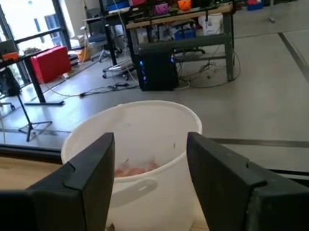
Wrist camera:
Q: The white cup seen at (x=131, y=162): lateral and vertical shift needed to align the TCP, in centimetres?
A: 1.2 left and 12.1 down
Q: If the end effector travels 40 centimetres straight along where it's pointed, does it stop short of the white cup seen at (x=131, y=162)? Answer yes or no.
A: No
